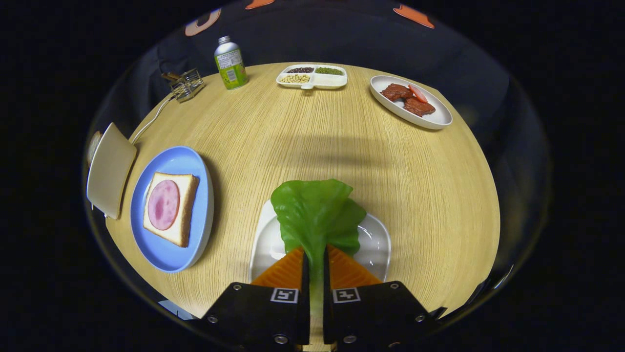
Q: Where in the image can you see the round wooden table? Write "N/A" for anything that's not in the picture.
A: (302, 142)
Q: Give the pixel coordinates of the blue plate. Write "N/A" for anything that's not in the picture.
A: (195, 169)
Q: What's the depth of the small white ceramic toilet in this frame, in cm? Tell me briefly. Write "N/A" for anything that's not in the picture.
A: N/A
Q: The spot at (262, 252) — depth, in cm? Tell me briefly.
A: Estimated at 14.5 cm.
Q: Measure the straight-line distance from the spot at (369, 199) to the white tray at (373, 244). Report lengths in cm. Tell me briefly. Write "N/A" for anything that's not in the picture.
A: I'd say 6.0 cm.
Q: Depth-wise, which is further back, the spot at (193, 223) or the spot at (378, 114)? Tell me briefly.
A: My answer is the spot at (378, 114).
